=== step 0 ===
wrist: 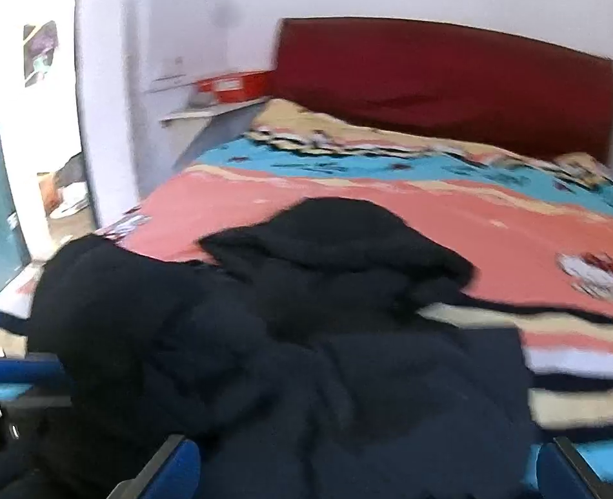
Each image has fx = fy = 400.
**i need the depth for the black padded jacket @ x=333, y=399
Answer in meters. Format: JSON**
{"answer_m": 0.229}

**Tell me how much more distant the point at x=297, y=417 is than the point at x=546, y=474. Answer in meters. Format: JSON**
{"answer_m": 0.135}

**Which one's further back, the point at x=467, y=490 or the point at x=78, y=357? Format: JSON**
{"answer": "point at x=78, y=357"}

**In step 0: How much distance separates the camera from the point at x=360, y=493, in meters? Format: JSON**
{"answer_m": 0.185}

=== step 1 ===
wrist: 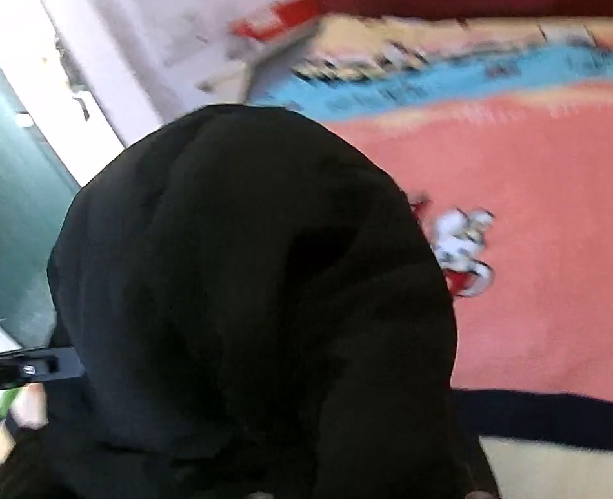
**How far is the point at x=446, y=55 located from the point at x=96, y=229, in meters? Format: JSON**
{"answer_m": 0.952}

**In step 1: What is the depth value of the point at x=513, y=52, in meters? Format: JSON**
{"answer_m": 0.736}

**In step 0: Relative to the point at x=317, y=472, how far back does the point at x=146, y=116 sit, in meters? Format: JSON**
{"answer_m": 1.155}

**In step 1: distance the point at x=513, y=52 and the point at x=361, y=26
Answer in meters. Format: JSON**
{"answer_m": 0.539}

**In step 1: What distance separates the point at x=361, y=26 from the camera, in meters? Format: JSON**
{"answer_m": 1.117}

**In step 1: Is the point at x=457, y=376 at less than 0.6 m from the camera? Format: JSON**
{"answer": true}

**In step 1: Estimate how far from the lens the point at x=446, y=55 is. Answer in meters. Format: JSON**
{"answer_m": 0.855}

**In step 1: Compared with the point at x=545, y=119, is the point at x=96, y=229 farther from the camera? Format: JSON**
{"answer": false}

